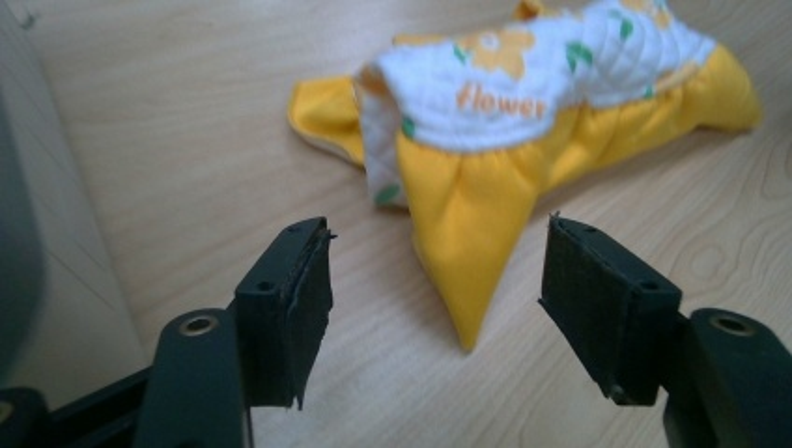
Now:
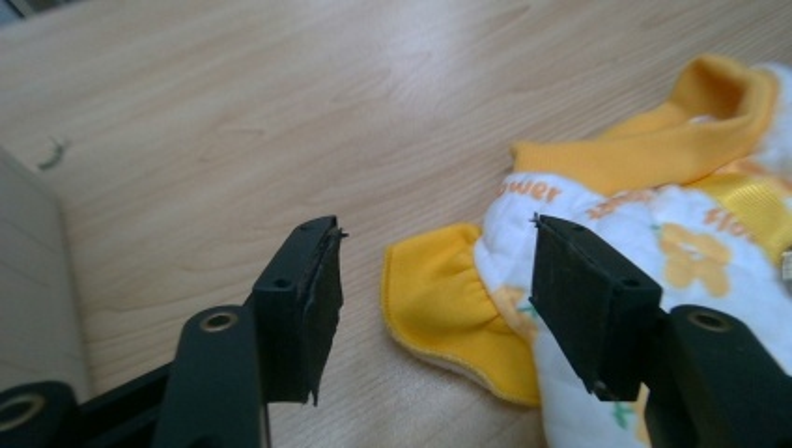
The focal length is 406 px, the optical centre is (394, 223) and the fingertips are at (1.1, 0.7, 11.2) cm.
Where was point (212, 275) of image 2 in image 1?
[171, 107]
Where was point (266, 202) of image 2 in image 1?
[214, 67]
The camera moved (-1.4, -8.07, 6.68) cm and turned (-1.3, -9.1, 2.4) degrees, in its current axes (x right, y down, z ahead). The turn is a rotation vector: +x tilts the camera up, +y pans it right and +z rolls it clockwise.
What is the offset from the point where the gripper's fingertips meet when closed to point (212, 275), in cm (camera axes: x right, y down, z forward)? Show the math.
Match in image 1: (171, 107)
Lens distortion: small
Corrected for the turn = (171, 107) rotated by (1.3, 9.1, -2.4) degrees = (243, 113)
Disparity in y = 113 - 275 = -162 px
Pixels from centre = 113 - 223 = -110 px
Depth = (focal length * move down - pixels from centre * move ahead) / disparity = (406 * (-8.07) - (-110) * 6.68) / (-162) = (-3276.42 - (-734.8)) / (-162) = -2541.62 / (-162) = 15.7 cm
Right of the camera = (x - centre x) * depth / focal length = (212 - 394) * 15.7 / 406 = -7.0 cm
Down from the camera = (y - centre y) * depth / focal length = (275 - 223) * 15.7 / 406 = 2.0 cm
From the fingertips = (right, down, depth) - fingertips = (-7.0, 2.0, 15.7) - (1.1, 0.7, 11.2) = (-8.1, 1.3, 4.5) cm
Between the fingers? no
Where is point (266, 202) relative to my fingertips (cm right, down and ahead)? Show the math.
Match in image 1: (214, 67)
Lens distortion: small
Corrected for the turn = (214, 67) rotated by (1.3, 9.1, -2.4) degrees = (279, 71)
Disparity in y = 71 - 202 = -131 px
Pixels from centre = 71 - 223 = -152 px
Depth = (focal length * move down - pixels from centre * move ahead) / disparity = (406 * (-8.07) - (-152) * 6.68) / (-131) = (-3276.42 - (-1015.36)) / (-131) = -2261.06 / (-131) = 17.3 cm
Right of the camera = (x - centre x) * depth / focal length = (266 - 394) * 17.3 / 406 = -5.5 cm
Down from the camera = (y - centre y) * depth / focal length = (202 - 223) * 17.3 / 406 = -0.9 cm
From the fingertips = (right, down, depth) - fingertips = (-5.5, -0.9, 17.3) - (1.1, 0.7, 11.2) = (-6.6, -1.6, 6.1) cm
Between the fingers? no
